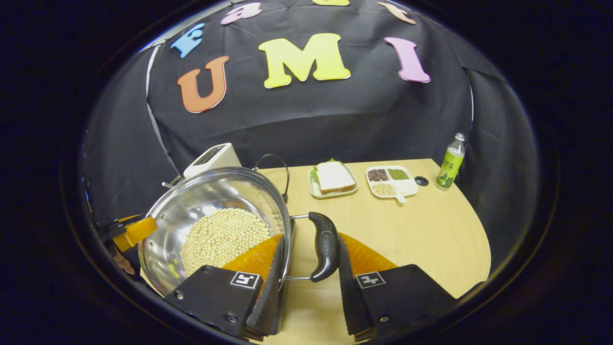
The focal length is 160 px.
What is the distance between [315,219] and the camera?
0.463 ft

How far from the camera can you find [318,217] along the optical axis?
14.2 cm

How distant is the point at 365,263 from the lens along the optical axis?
8.1 cm

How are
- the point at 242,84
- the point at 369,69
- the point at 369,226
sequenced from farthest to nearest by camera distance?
the point at 242,84 > the point at 369,69 > the point at 369,226

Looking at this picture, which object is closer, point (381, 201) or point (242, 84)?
point (381, 201)

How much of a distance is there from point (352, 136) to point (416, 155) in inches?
15.11

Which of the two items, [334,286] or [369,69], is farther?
[369,69]

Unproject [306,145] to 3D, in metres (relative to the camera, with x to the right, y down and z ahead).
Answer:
(-0.005, -0.153, 0.670)

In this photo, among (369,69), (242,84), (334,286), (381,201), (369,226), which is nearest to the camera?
(334,286)

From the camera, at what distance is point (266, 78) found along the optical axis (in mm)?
505

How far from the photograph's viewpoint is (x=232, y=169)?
0.728 feet

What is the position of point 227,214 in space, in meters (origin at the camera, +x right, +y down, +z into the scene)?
(-0.130, 0.070, 0.218)

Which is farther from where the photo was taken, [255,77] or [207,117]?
[207,117]

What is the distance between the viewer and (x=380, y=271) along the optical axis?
64 mm

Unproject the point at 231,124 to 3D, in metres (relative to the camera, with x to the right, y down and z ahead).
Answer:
(-0.344, -0.264, 0.599)

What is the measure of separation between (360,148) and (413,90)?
1.374 ft

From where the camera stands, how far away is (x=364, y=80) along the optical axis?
48.1 cm

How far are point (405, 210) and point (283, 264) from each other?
1.238 ft

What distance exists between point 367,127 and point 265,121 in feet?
1.45

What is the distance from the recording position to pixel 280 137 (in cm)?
65.0

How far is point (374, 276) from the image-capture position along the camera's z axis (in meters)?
0.06

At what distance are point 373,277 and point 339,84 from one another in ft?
2.18

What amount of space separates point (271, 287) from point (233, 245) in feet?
0.47
